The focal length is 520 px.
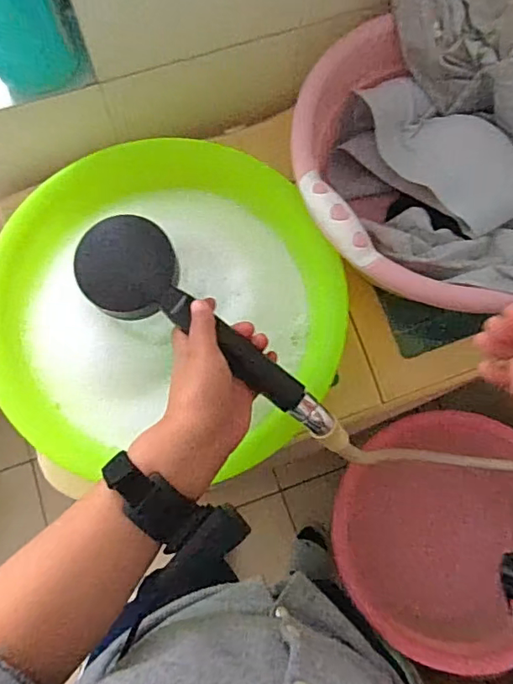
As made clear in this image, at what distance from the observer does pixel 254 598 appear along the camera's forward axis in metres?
0.456

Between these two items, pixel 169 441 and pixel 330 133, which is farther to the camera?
pixel 330 133

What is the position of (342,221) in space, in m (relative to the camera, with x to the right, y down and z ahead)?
(0.083, -0.118, 0.512)

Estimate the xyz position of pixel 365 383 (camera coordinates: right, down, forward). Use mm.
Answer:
(131, 50, 633)

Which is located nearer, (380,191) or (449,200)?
(449,200)

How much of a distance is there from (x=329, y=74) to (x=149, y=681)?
1.852 ft

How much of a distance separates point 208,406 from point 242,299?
0.233m

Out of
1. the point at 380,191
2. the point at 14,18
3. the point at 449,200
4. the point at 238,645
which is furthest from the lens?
the point at 380,191

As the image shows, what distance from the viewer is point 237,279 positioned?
59.5cm

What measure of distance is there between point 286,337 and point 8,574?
0.348 m

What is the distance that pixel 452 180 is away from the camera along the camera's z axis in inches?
23.25

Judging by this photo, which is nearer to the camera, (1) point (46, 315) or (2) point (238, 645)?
(2) point (238, 645)

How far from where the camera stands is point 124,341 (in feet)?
1.940

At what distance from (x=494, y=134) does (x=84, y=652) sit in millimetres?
635

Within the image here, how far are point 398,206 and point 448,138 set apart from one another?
0.091 metres

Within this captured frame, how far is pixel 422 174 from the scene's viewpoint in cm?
60.2

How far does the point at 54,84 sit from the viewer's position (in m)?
0.579

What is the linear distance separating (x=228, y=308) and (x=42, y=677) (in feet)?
1.226

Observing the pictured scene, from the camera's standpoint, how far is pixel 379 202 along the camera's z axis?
0.652 m

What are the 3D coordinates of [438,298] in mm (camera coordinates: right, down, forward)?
(176, -43, 511)

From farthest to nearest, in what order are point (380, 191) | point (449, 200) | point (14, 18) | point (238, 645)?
point (380, 191) → point (449, 200) → point (14, 18) → point (238, 645)

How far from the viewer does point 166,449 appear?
36.6 centimetres

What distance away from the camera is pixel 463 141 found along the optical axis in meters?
0.605
